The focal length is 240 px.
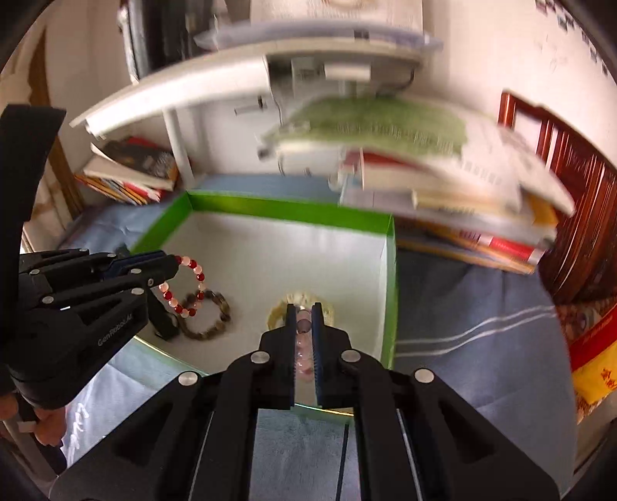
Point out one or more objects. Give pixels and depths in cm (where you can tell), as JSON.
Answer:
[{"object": "box", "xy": [293, 210], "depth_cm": 27.4}, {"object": "pink bead bracelet", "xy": [303, 347]}, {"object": "brown bead bracelet", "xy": [210, 316]}]

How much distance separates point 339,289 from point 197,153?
46.4 centimetres

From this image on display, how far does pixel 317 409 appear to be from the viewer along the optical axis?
0.115 m

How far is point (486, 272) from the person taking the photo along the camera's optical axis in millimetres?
248

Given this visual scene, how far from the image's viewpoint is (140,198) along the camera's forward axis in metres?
0.406

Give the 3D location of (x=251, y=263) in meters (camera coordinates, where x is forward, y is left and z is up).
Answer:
(0.288, 0.066, -0.016)

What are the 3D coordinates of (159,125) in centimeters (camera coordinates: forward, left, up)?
(44.0, 35.4, 30.6)

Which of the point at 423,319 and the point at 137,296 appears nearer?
the point at 137,296

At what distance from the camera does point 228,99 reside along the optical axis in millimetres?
395

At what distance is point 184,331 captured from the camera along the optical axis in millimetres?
222

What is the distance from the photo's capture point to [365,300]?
0.801 feet

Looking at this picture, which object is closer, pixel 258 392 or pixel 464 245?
pixel 258 392

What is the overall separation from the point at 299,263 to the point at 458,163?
0.667ft

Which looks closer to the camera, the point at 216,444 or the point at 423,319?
the point at 216,444

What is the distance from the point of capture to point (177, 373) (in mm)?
189

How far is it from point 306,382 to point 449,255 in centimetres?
23.2

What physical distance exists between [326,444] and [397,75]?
1.609ft

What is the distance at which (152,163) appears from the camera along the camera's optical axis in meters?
0.418
